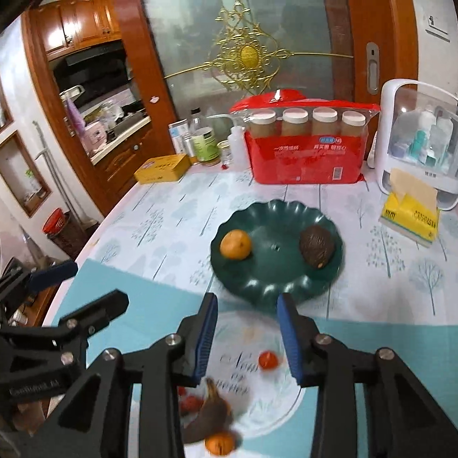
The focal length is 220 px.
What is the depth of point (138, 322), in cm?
34.9
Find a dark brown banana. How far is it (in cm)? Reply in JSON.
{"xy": [209, 412], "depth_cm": 19.6}
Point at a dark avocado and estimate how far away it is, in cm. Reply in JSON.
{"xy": [316, 246], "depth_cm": 33.4}
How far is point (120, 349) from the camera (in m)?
0.314
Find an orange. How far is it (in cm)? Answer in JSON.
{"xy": [235, 244], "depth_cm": 37.1}
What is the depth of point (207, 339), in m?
0.095
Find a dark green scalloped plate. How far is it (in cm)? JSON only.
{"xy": [274, 278], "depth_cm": 36.4}
